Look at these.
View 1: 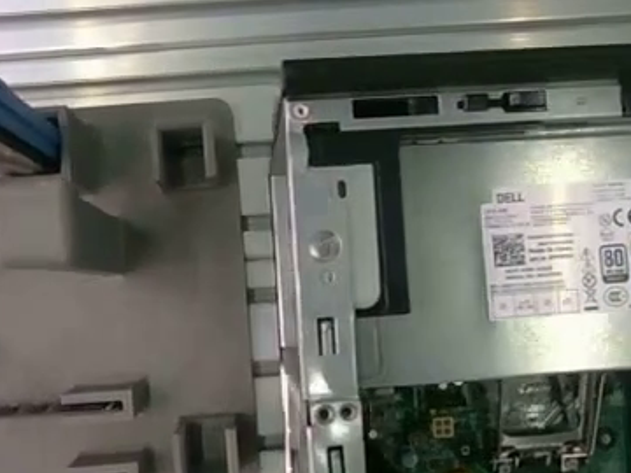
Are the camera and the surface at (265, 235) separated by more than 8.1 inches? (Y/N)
Y

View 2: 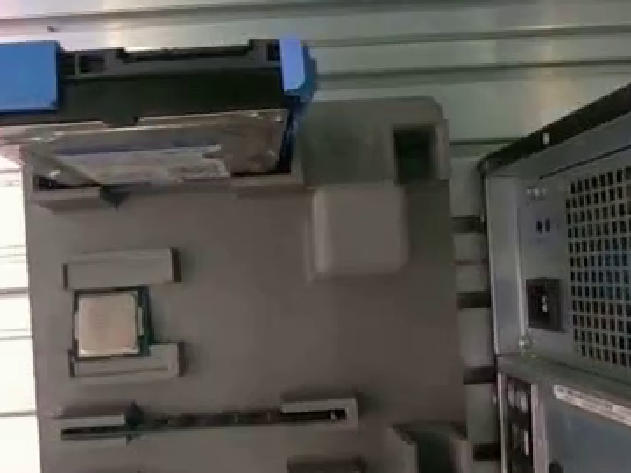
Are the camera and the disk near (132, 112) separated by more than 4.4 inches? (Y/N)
Y

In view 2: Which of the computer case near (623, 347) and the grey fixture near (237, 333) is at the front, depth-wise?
computer case

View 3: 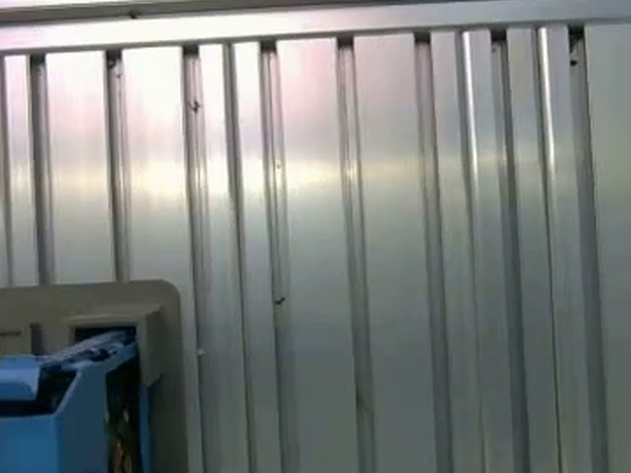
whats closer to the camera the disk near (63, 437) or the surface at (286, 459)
disk near (63, 437)

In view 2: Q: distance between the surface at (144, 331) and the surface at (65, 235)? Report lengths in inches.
2.5

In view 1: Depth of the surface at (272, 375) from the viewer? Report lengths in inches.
14.6

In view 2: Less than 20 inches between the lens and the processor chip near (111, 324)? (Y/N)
Y

